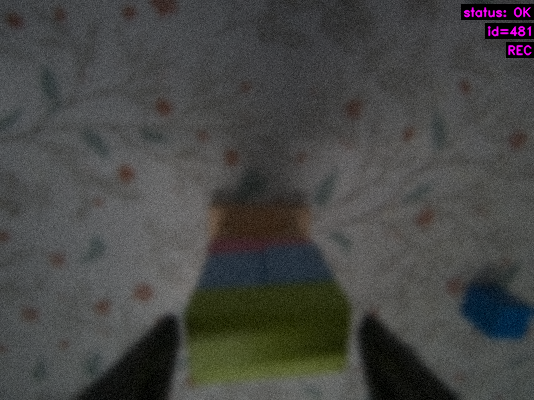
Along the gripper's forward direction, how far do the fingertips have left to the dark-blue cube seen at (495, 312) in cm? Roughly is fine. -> Roughly 6 cm.
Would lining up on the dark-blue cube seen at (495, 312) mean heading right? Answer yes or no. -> Yes.
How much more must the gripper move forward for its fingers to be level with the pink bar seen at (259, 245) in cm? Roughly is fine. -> Roughly 4 cm.
